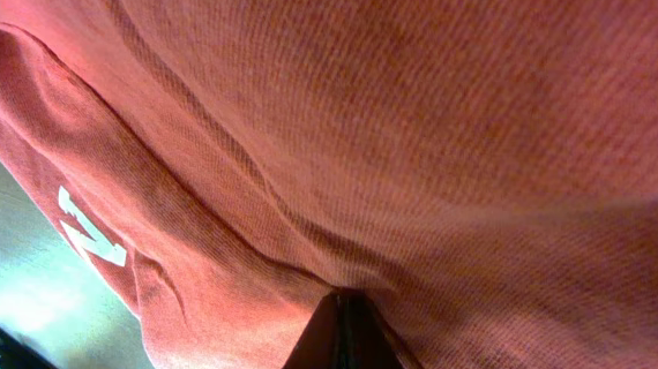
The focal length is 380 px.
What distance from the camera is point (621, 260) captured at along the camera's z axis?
59 millimetres

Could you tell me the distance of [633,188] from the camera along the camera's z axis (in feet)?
0.168

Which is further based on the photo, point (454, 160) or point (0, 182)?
point (0, 182)

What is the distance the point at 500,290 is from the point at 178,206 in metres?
0.085

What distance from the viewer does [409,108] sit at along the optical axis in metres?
0.061

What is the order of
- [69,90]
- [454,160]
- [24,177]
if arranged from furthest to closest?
[24,177], [69,90], [454,160]

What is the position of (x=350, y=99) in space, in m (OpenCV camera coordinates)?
(0.004, -0.014, 0.064)

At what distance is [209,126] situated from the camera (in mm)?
88

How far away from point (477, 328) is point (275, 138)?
58 millimetres

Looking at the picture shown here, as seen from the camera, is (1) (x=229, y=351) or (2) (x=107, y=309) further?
(2) (x=107, y=309)

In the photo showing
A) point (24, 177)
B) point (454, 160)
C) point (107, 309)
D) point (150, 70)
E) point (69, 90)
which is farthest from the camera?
point (107, 309)

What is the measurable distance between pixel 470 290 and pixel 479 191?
0.025m

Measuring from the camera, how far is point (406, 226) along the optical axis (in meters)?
0.074

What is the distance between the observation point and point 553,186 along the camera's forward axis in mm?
55

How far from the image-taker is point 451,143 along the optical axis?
6.0 cm

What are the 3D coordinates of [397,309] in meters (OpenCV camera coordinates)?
(0.016, 0.029, 0.087)

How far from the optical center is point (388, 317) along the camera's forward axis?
0.294ft

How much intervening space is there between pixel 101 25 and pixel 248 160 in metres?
0.047

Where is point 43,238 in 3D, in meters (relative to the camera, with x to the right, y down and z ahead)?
(-0.203, 0.038, 0.271)

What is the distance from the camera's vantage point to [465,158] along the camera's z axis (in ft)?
0.197

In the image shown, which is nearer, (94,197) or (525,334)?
(525,334)

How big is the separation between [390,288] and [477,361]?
0.078 feet

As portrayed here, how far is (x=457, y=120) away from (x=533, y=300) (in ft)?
0.125
